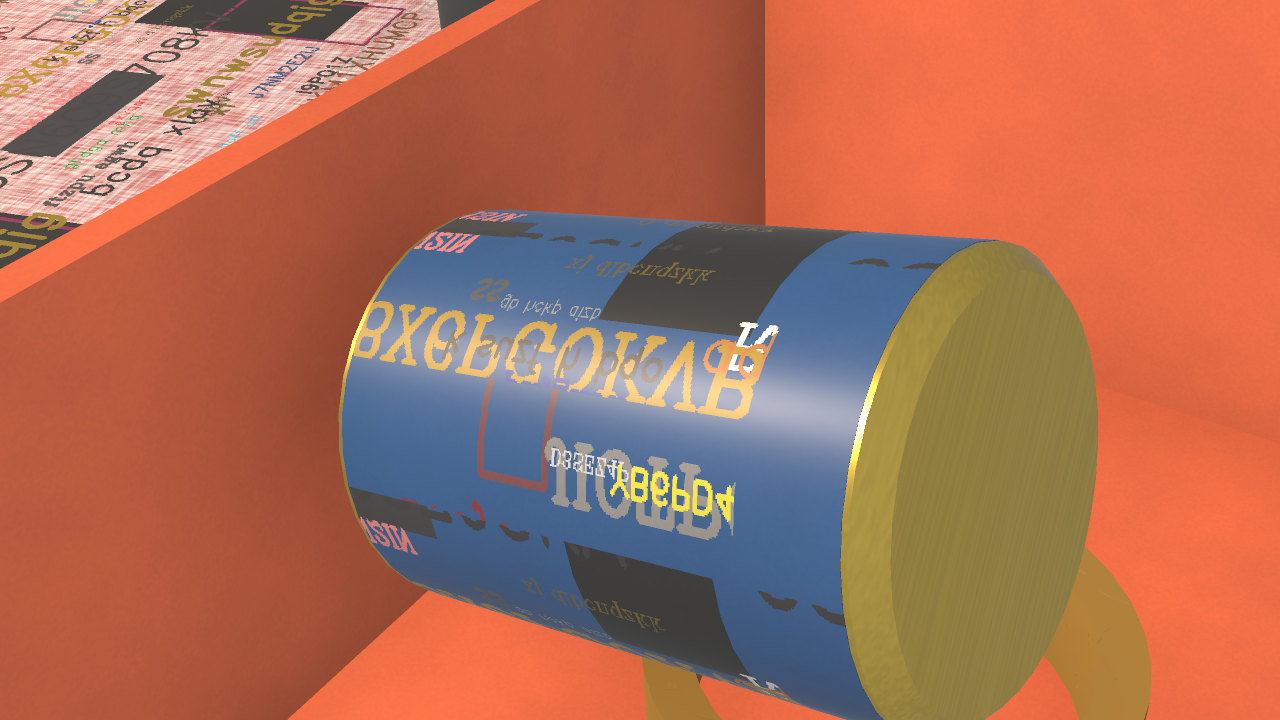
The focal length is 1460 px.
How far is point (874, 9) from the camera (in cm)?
35.5
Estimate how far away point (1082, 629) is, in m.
0.281
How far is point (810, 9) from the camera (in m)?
0.366
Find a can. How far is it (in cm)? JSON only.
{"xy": [735, 448], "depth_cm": 19.8}
